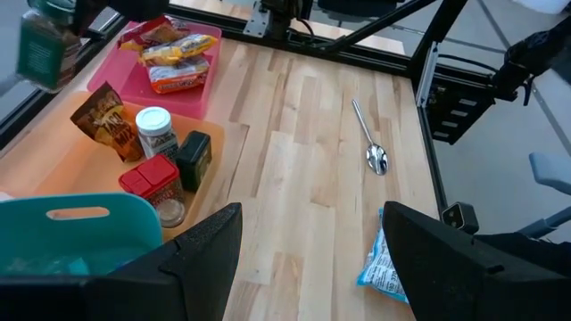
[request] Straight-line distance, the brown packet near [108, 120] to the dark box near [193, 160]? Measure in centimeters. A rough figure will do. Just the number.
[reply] 14
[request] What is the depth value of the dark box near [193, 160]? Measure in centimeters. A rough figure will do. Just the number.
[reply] 39
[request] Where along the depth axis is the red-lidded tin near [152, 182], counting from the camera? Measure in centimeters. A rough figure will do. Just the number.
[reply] 36
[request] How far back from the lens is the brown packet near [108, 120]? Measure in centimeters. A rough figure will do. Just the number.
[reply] 41
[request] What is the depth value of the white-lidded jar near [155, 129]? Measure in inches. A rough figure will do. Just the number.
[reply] 15
